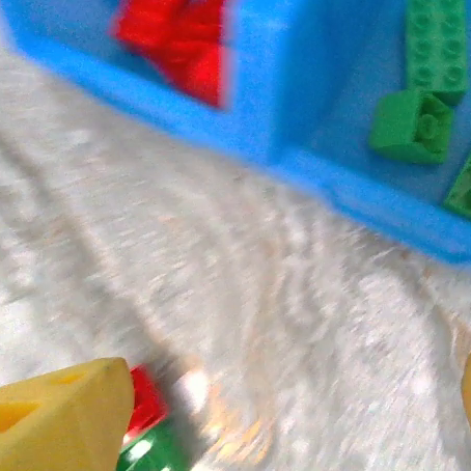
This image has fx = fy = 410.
Q: Drawing a vertical line through the red lego at pixel (149, 411), how many of the smaller green brick at pixel (410, 133) and the red lego at pixel (149, 411) lie strictly to its left in the picture: one or none?
A: None
Q: If the robot turned its wrist camera as little as possible so that the red lego at pixel (149, 411) ended up dead centre, would it turn left or right?
A: Left
Q: Which way should I slide the picture under the crop box to centre the smaller green brick at pixel (410, 133), right or left?
A: Left
